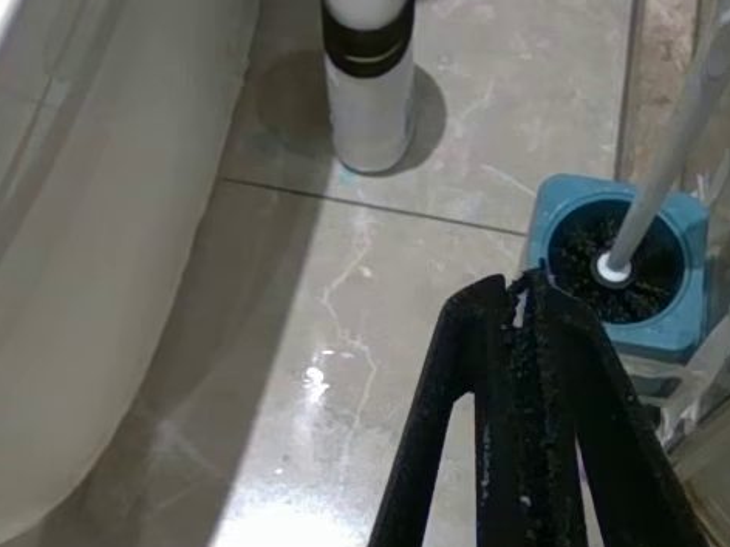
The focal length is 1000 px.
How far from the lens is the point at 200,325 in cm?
73.5

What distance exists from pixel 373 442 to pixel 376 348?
0.231 ft

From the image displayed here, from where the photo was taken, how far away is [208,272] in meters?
0.751

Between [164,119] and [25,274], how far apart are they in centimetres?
19.9

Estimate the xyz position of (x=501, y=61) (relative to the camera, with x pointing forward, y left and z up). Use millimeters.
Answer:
(829, -112, 172)

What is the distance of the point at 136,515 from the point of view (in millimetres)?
682

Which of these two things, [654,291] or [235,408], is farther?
[235,408]

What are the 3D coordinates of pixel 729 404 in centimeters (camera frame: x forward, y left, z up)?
(50.3, -18.7, -6.7)

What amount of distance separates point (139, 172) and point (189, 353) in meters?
0.146

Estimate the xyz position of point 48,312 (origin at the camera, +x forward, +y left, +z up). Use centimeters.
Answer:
(57.3, 17.8, -2.3)

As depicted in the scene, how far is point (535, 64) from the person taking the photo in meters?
0.830

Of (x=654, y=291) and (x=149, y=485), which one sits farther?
(x=149, y=485)

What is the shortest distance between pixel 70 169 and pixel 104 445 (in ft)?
0.826

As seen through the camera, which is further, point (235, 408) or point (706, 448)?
point (235, 408)

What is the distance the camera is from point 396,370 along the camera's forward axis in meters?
0.722

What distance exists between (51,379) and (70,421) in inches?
1.82

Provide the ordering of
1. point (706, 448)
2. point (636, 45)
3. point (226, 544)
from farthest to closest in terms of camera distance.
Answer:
point (636, 45) → point (226, 544) → point (706, 448)

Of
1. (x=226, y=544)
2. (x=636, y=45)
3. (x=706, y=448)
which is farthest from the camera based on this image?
(x=636, y=45)

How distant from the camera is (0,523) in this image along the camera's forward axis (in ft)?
2.104

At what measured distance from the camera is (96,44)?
451 millimetres

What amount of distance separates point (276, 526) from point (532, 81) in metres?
0.409

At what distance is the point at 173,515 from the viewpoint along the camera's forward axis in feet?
2.238

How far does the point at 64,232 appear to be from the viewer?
0.551m
